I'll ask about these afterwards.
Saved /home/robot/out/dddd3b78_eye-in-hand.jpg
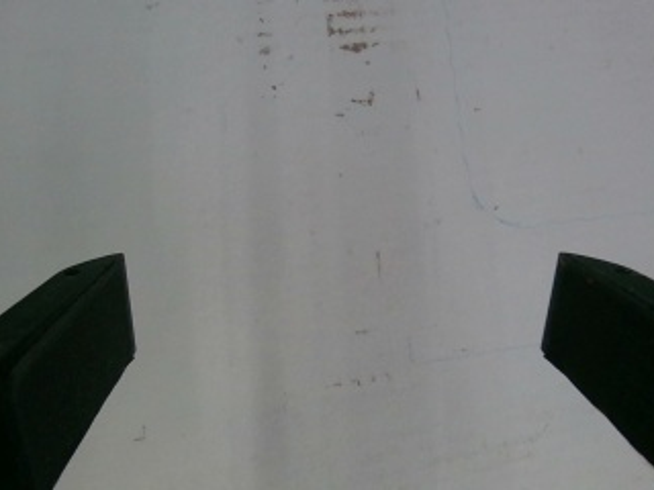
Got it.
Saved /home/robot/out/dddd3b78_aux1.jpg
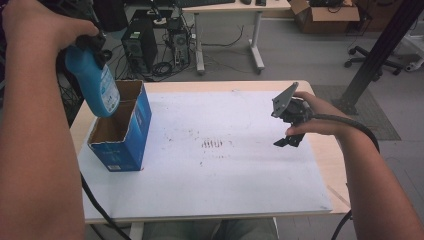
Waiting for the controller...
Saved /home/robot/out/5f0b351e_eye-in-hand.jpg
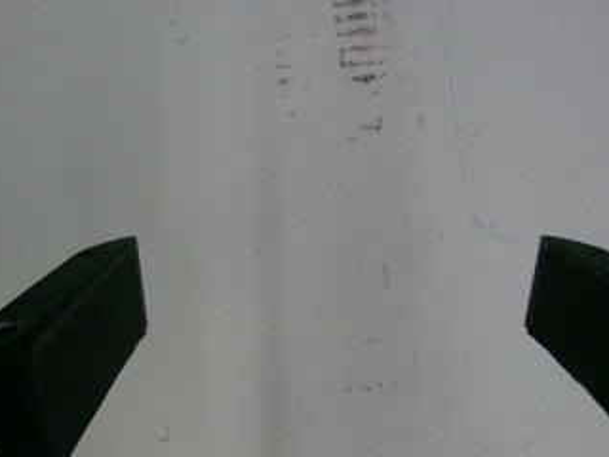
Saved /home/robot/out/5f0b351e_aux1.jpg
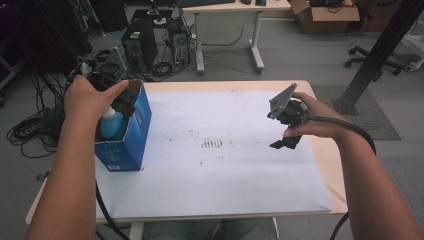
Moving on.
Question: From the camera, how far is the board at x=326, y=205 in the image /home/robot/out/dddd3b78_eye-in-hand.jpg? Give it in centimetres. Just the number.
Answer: 25.6

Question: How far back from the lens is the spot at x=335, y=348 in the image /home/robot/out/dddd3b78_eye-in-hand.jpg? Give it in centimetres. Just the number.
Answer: 25.0

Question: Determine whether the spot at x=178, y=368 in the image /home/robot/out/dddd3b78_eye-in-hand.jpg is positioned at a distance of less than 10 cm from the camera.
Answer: No.

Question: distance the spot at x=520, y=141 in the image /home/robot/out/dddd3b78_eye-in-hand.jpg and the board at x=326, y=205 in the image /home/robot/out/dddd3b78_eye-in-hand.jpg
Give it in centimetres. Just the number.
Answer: 13.3

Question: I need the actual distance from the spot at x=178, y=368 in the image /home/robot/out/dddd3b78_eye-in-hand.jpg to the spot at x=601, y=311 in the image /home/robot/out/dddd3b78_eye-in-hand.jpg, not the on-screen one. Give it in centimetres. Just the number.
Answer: 20.3

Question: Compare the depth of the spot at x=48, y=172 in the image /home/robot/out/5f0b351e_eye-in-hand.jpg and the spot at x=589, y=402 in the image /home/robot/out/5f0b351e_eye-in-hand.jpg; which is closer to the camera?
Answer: spot at x=48, y=172 in the image /home/robot/out/5f0b351e_eye-in-hand.jpg

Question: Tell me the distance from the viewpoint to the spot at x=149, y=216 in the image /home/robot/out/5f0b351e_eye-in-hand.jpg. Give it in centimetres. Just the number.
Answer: 24.2

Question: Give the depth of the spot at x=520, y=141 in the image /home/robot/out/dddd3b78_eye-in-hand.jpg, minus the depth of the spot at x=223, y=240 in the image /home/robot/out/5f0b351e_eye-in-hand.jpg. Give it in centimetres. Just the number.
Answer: 4.0

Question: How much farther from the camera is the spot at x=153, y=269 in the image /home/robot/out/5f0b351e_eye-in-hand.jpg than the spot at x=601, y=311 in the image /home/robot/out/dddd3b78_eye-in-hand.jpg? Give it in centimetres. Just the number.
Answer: 15.5

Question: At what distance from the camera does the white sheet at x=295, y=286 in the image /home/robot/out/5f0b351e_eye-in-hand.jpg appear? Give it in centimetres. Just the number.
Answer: 25.1

